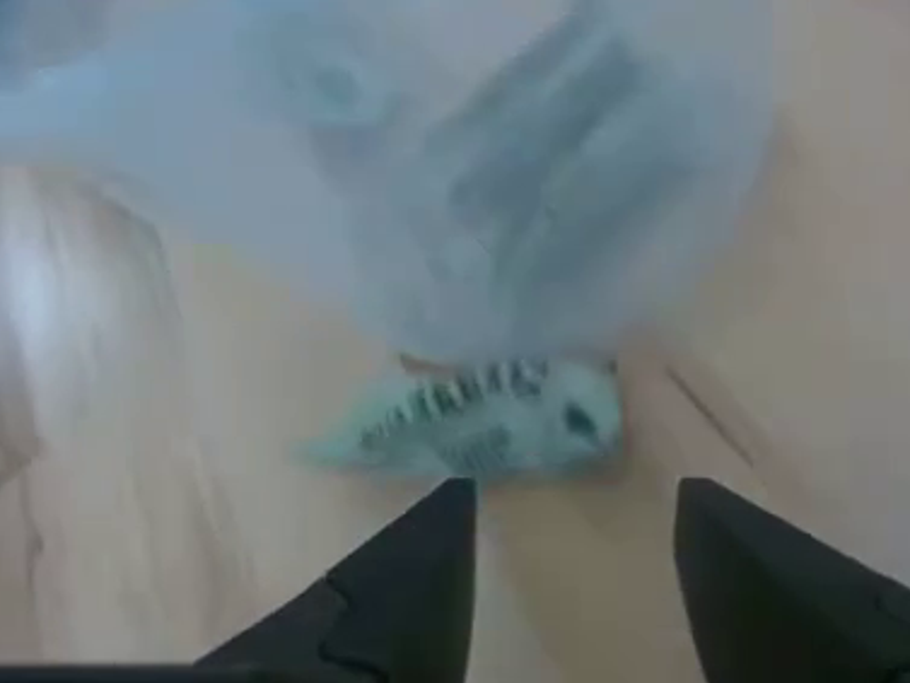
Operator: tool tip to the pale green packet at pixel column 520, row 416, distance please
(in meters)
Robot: The gap is 0.020 meters.
